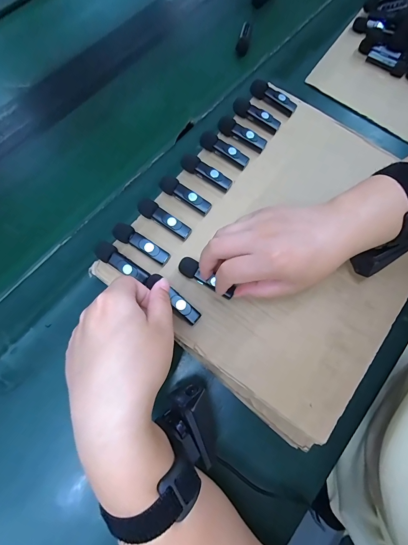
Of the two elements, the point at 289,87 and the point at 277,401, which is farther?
the point at 289,87

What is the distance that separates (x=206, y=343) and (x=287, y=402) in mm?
99

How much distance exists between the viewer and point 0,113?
43.5 centimetres

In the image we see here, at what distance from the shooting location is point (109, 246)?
30.5 centimetres

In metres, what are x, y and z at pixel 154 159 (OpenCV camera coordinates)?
(-0.071, -0.163, 0.416)

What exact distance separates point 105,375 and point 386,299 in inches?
11.64

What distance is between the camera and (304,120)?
1.189 ft

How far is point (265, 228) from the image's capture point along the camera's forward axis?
0.25 meters

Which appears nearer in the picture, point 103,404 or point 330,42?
point 103,404

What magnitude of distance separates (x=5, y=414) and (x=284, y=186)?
40.4 cm

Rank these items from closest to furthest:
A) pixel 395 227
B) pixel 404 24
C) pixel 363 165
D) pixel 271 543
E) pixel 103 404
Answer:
pixel 103 404 → pixel 395 227 → pixel 271 543 → pixel 363 165 → pixel 404 24

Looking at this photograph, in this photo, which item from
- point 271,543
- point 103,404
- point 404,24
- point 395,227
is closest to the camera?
point 103,404

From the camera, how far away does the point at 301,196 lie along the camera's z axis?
1.135 ft

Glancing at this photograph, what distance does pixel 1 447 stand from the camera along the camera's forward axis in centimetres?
30.0

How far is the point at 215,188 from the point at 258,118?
0.11 meters

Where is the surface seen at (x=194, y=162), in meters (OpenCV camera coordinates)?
(-0.011, -0.129, 0.336)

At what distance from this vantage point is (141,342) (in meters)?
0.19

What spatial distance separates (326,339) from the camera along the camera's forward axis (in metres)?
0.30

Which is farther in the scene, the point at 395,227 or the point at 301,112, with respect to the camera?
the point at 301,112

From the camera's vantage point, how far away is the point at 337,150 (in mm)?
358

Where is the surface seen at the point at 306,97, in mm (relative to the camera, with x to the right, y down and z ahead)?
(167, -283, 459)

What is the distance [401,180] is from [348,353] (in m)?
0.17
